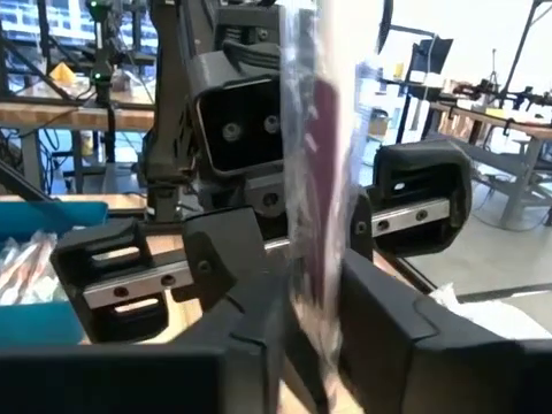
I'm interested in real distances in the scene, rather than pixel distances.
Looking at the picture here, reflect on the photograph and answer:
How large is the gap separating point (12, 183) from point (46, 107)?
114.4cm

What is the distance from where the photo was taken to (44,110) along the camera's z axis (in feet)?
4.685

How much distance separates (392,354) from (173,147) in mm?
536

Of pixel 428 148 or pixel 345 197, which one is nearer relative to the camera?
pixel 345 197

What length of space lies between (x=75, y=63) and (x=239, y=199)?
2384 mm

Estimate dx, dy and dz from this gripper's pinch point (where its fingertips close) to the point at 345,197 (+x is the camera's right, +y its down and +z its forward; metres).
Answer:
(0.003, -0.020, -0.024)

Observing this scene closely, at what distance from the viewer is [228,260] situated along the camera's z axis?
14.0 centimetres

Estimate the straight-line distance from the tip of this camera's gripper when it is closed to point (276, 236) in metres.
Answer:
0.064

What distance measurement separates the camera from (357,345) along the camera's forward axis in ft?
0.289

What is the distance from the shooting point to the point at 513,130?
3.170m

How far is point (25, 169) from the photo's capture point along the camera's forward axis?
150.1 cm

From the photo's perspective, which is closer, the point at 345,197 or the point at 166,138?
the point at 345,197

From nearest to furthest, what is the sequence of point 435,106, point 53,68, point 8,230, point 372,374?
point 372,374 < point 8,230 < point 53,68 < point 435,106

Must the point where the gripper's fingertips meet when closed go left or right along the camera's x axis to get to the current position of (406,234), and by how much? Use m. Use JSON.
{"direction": "right", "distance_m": 0.055}

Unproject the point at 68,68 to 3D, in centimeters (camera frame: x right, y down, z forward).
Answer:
(-112.3, -75.1, 202.5)

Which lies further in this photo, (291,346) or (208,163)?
(208,163)

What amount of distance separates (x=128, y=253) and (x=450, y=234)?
15.6 centimetres

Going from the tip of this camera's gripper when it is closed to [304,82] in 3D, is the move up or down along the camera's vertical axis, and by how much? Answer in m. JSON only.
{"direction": "up", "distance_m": 0.043}

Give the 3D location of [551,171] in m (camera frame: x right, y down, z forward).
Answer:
(2.436, -0.310, 3.223)

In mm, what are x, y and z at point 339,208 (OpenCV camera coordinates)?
(15, 0, 85)

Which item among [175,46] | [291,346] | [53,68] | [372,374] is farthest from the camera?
[53,68]

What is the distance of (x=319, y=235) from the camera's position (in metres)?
0.089

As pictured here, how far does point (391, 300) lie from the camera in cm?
7.3

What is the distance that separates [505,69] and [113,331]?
4.367 meters

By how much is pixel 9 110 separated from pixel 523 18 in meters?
4.099

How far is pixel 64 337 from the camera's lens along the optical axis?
0.389 m

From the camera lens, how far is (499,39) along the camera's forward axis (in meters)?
3.521
